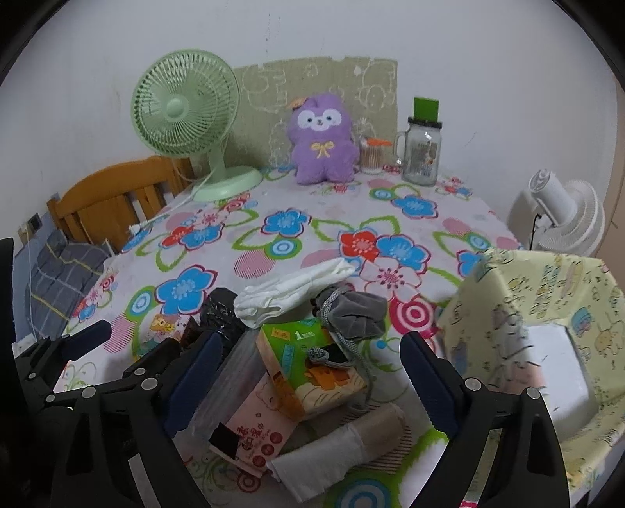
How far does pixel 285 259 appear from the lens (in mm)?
289

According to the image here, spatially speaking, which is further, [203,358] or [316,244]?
[316,244]

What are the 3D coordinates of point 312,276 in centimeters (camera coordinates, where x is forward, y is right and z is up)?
(18.9, 0.2, -0.6)

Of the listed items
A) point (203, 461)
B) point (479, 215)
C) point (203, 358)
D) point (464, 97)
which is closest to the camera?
point (203, 358)

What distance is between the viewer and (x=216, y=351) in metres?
0.101

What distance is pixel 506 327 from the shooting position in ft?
0.294

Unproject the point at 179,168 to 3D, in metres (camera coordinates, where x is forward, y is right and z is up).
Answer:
(0.545, -0.356, 0.271)

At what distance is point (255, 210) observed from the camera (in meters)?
0.398

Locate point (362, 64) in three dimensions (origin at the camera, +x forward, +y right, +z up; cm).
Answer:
(39.3, 11.8, 46.3)

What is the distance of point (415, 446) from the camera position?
0.406ft

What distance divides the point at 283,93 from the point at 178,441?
0.640 metres

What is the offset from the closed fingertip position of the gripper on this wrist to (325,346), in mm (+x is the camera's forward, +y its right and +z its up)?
(33, 9, -18)

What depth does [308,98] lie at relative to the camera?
44.2cm

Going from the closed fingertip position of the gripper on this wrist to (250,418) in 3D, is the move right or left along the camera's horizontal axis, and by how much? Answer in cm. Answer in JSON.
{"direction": "left", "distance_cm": 4.1}

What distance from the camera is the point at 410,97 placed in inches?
16.93

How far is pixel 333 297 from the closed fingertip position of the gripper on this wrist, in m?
0.061

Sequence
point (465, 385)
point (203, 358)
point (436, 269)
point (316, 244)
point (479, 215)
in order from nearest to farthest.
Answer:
point (465, 385) → point (203, 358) → point (436, 269) → point (316, 244) → point (479, 215)

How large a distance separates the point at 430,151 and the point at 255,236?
365 millimetres

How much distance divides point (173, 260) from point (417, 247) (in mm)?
340

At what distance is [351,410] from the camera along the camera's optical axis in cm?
15.3

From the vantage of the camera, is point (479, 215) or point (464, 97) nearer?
point (479, 215)

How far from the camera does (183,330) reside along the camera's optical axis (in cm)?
18.9

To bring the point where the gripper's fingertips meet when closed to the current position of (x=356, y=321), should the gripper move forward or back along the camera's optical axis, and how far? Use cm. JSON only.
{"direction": "forward", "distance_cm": 4.2}

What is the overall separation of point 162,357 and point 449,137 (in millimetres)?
694

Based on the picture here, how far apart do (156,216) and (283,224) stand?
30.4 cm

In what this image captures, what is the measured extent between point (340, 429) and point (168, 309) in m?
0.220

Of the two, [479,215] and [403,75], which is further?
[403,75]
